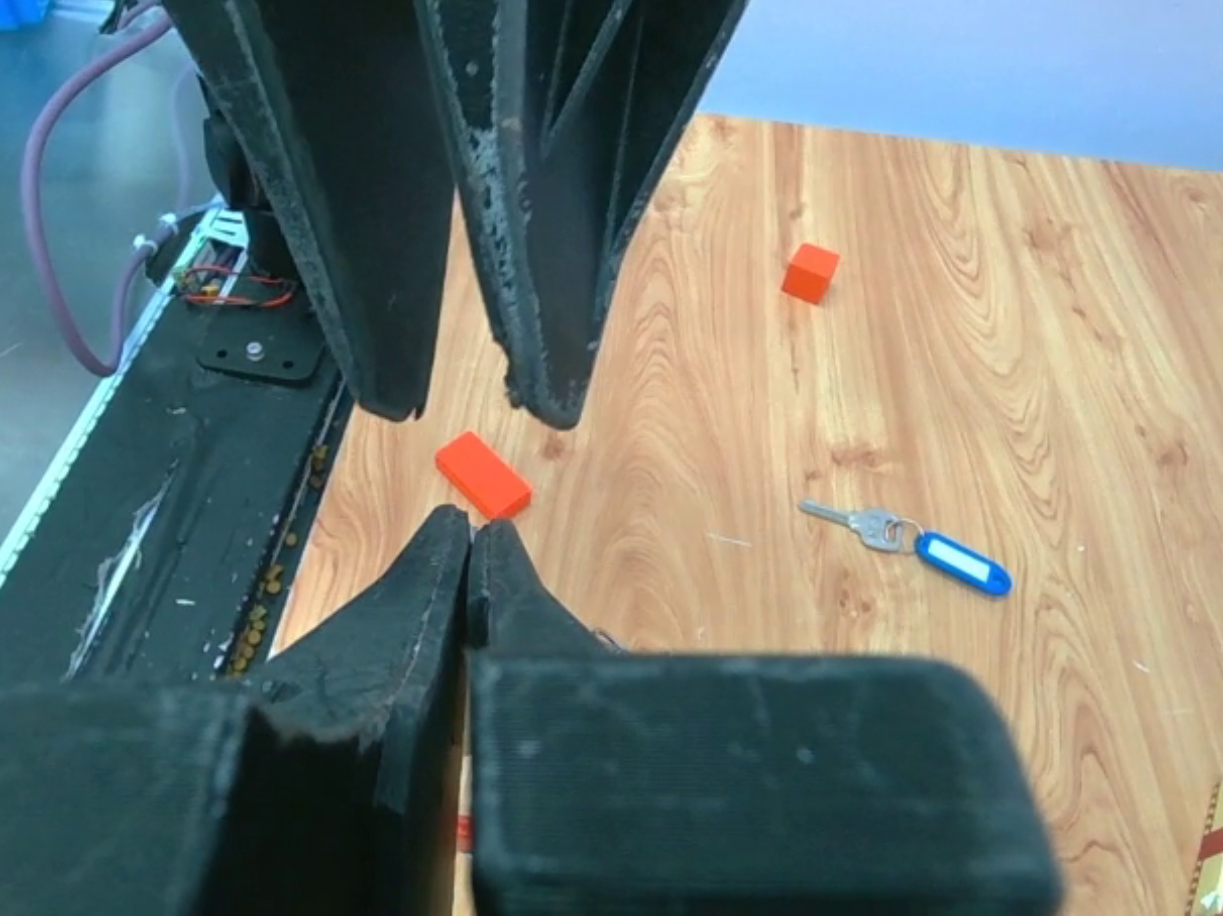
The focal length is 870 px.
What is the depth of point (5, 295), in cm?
53.5
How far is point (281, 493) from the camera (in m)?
0.46
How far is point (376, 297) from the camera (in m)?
0.13
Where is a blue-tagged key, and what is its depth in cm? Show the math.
Pixel: (933, 547)
Opposite edges: (917, 539), (1009, 588)
Size in the image = √((1009 - 917)² + (588 - 539)²) = 104 px
Actual size ≈ 4.9 cm
Distance from the camera = focal length × actual size / size in the image = 870 × 4.9 / 104 = 41.0 cm
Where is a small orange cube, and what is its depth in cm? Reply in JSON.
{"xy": [810, 271], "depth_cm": 54.2}
